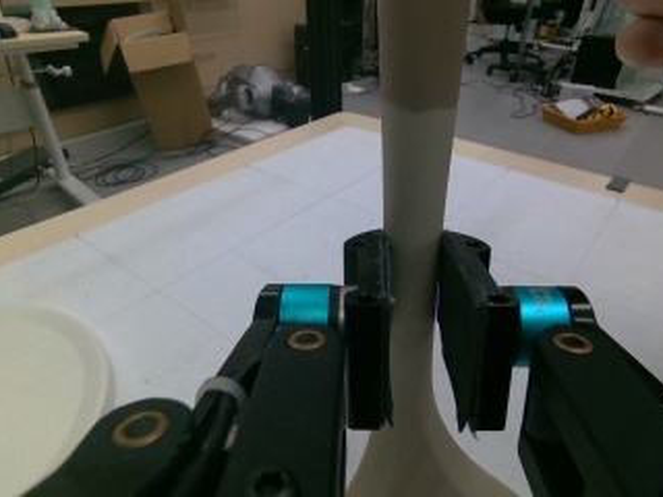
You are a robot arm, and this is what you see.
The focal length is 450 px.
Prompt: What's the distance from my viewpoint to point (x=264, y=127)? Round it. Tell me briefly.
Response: Point (x=264, y=127) appears at a camera distance of 98 in.

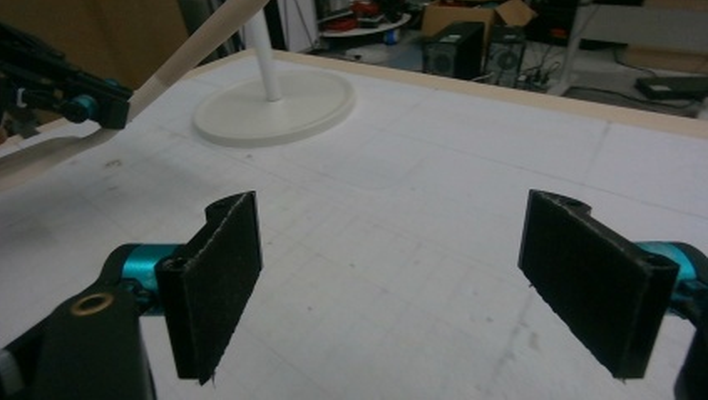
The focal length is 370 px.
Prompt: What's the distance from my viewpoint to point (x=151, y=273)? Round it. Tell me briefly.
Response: Point (x=151, y=273) appears at a camera distance of 3 in.

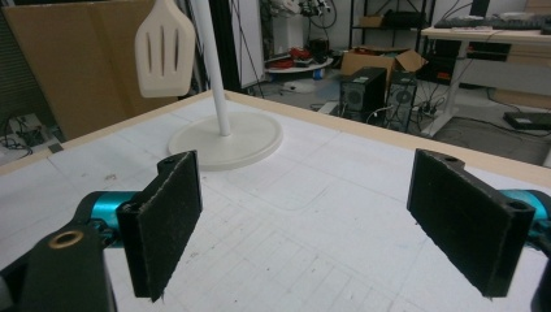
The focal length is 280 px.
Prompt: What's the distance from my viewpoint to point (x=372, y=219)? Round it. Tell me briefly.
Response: Point (x=372, y=219) appears at a camera distance of 13 in.

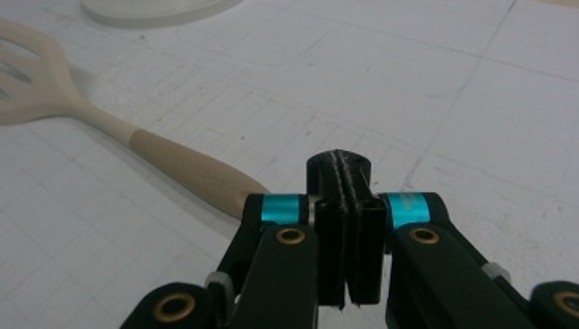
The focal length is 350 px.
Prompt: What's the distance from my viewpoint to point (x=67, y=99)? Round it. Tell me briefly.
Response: Point (x=67, y=99) appears at a camera distance of 11 in.

